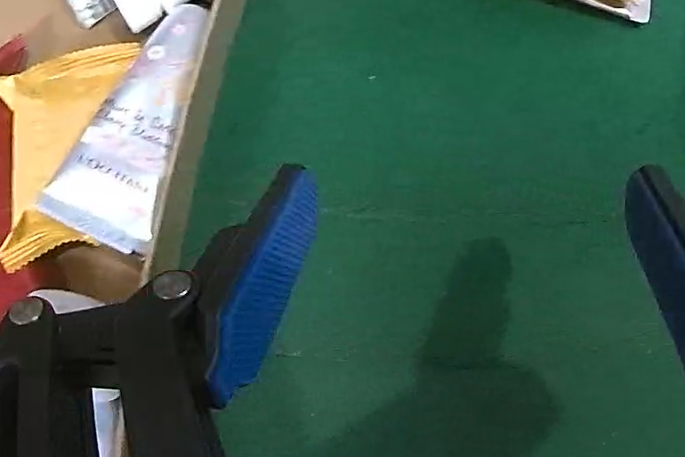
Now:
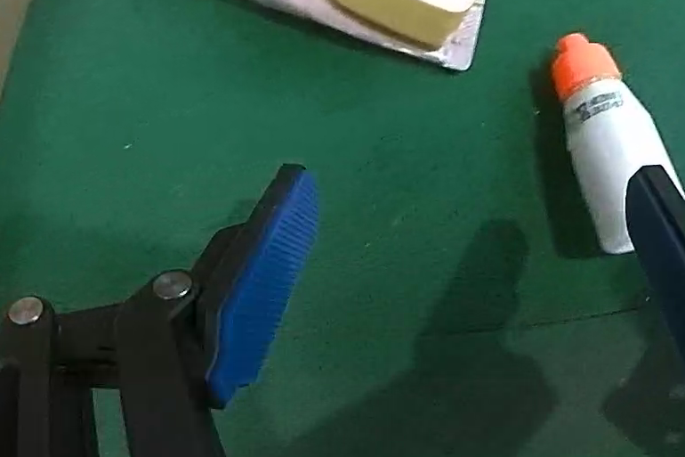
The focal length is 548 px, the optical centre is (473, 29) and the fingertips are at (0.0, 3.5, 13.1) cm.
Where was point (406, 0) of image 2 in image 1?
out of view
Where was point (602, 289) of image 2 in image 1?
out of view
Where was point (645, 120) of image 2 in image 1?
out of view
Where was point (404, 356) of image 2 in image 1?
[612, 237]
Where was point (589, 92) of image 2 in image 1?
out of view
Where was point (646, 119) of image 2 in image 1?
out of view
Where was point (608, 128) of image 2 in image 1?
out of view
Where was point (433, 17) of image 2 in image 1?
out of view
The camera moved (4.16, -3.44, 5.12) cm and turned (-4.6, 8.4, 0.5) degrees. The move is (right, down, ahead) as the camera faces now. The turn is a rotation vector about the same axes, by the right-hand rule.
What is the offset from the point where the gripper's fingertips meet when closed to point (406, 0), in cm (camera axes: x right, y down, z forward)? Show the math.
Same point in image 1: out of view, so can't triangulate
Depth ≈ 15.9 cm
Right of the camera = (x - centre x) * depth / focal length = (406 - 473) * 15.9 / 548 = -1.9 cm
Down from the camera = (y - centre y) * depth / focal length = (0 - 29) * 15.9 / 548 = -0.8 cm
Offset = (right, down, depth) - fingertips = (-1.9, -0.8, 15.9) - (0.0, 3.5, 13.1) = (-1.9, -4.3, 2.8) cm
Would the fingertips close on that exact spot? no
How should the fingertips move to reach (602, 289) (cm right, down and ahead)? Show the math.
Same point in image 1: out of view, so can't triangulate
Depth ≈ 15.0 cm
Right of the camera ≈ 3.9 cm
Down from the camera ≈ 7.9 cm
Offset = (right, down, depth) - fingertips = (3.9, 7.9, 15.0) - (0.0, 3.5, 13.1) = (3.9, 4.4, 1.9) cm
Would the fingertips close on that exact spot? no
